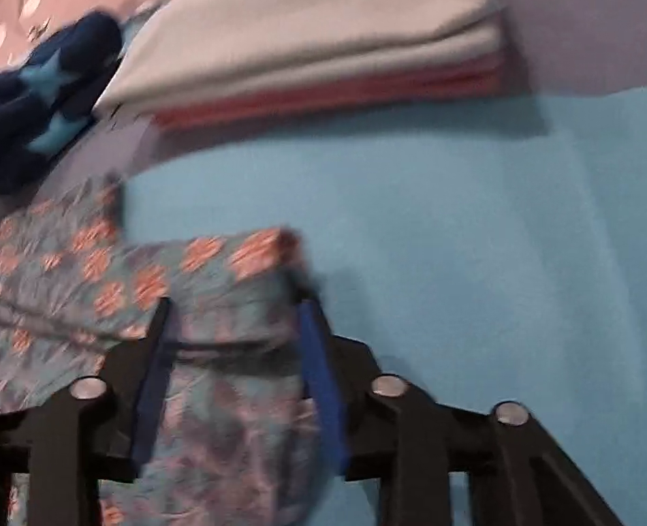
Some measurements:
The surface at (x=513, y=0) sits 212 mm from the camera.
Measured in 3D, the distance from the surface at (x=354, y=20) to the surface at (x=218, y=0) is 96 mm.
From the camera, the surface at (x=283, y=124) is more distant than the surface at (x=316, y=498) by 77 mm.
